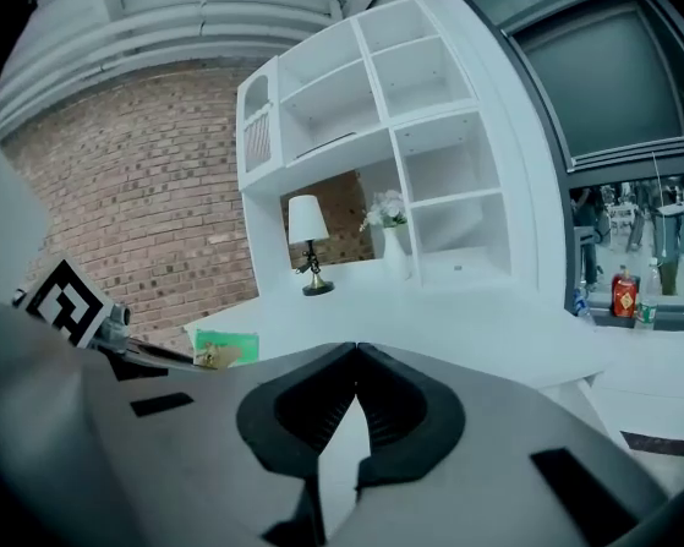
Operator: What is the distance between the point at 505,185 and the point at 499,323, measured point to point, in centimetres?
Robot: About 36.4 cm, straight-line.
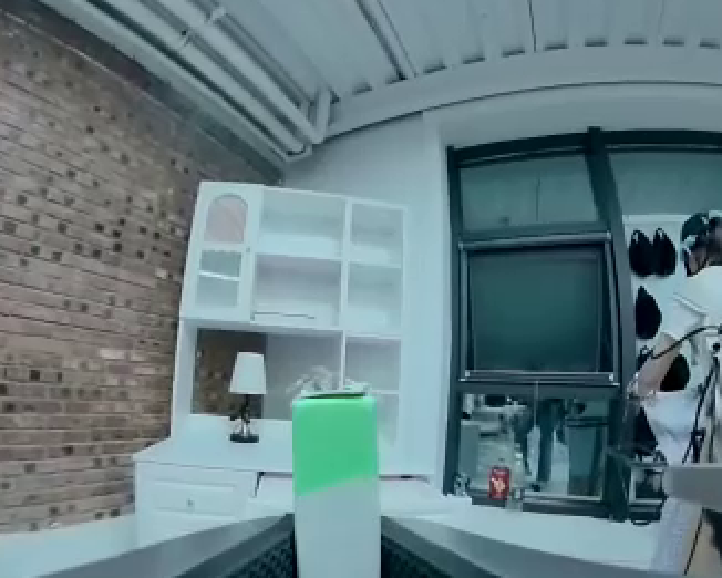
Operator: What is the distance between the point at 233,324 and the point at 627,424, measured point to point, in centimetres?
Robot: About 195.6 cm, straight-line.
